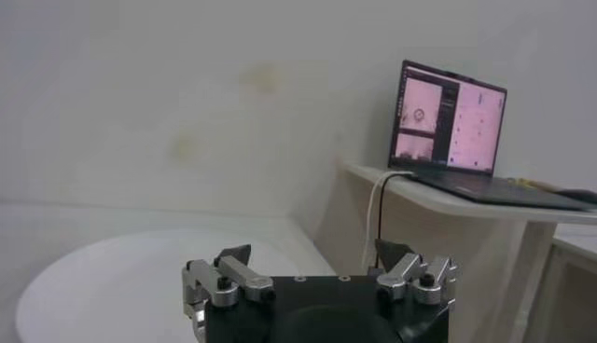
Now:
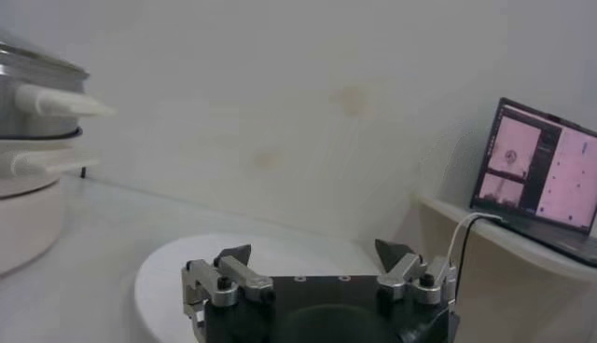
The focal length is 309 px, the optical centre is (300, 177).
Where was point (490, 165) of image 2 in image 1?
[401, 125]
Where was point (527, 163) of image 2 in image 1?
[434, 119]
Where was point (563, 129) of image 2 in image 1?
[461, 83]
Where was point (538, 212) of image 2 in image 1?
[449, 163]
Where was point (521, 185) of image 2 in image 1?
[431, 140]
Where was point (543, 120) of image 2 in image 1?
[442, 78]
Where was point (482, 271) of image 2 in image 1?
[411, 224]
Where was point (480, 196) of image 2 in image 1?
[396, 155]
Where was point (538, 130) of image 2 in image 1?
[440, 88]
